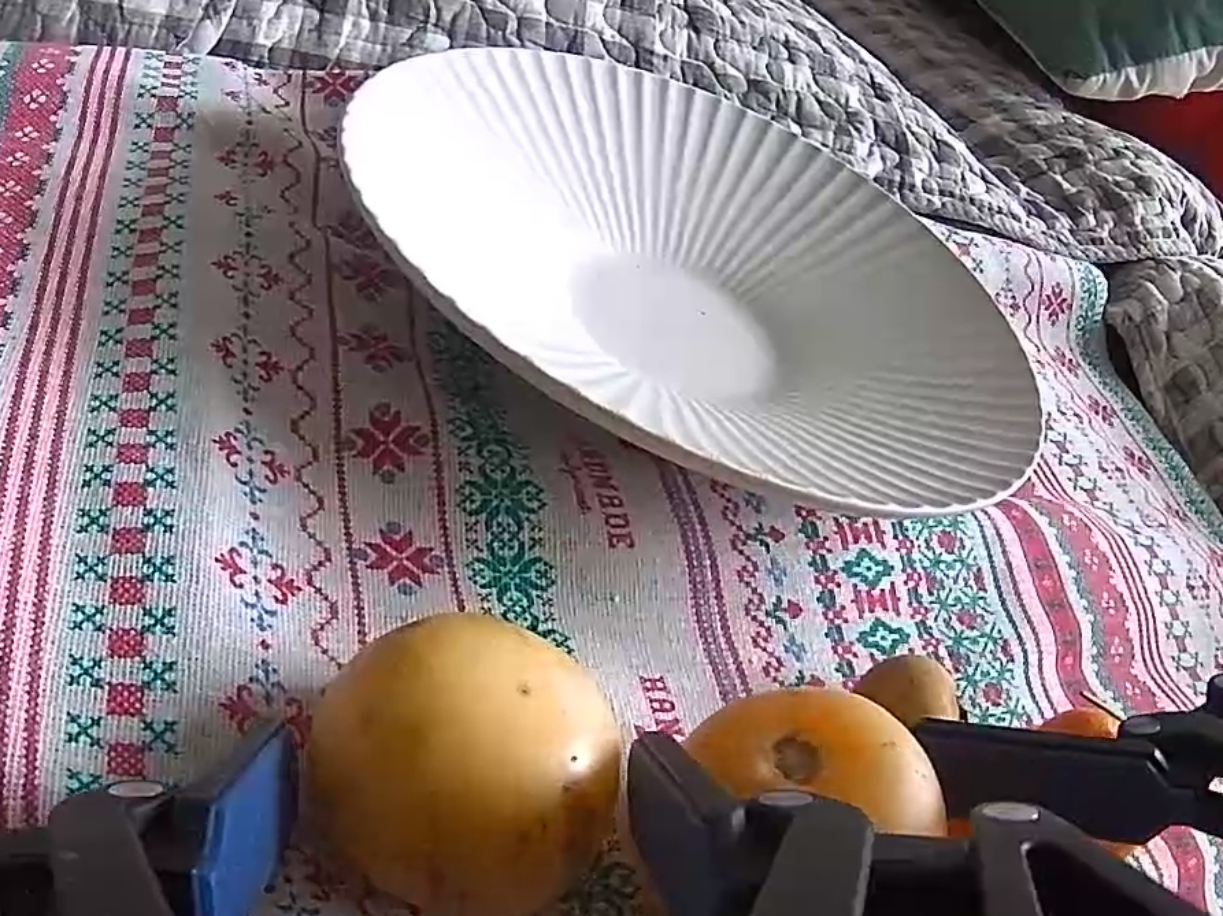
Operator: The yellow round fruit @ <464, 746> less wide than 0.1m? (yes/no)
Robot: Yes.
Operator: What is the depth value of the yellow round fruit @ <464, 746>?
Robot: Around 14.3cm.
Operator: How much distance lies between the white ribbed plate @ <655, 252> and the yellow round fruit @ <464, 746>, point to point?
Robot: Straight line: 21.4cm.
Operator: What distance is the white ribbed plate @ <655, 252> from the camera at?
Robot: The camera is 31.3cm from the white ribbed plate @ <655, 252>.
